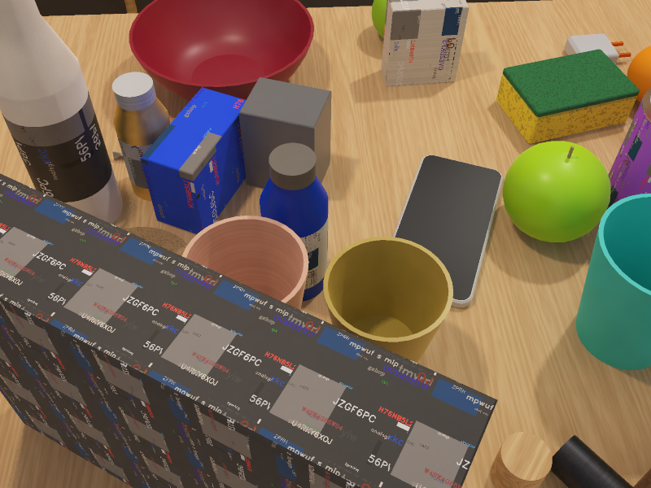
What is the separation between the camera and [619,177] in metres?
0.547

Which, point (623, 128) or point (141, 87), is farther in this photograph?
point (623, 128)

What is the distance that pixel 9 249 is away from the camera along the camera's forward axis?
0.313m

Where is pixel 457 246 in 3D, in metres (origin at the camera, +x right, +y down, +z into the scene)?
(0.104, 0.002, 0.549)

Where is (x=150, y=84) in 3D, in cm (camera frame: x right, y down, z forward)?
(-13.0, -11.8, 52.0)

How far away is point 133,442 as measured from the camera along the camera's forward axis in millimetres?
354

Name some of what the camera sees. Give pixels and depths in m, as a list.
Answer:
- bottle [299,206]: 0.451 m
- cup [389,294]: 0.497 m
- box [284,123]: 0.534 m
- sponge [565,95]: 0.623 m

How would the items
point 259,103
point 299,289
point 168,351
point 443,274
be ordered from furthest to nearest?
point 259,103 > point 443,274 > point 299,289 > point 168,351

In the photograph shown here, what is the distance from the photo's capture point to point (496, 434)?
0.458 metres

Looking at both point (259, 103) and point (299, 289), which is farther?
point (259, 103)

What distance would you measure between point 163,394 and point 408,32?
467 millimetres

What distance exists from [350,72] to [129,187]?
0.825 feet

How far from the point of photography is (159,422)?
308 millimetres

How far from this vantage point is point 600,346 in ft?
1.583

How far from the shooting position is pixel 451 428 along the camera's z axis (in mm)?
261

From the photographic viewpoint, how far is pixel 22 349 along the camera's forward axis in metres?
0.333

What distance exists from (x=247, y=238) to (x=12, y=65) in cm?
18.5

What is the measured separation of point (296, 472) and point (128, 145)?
0.351 metres
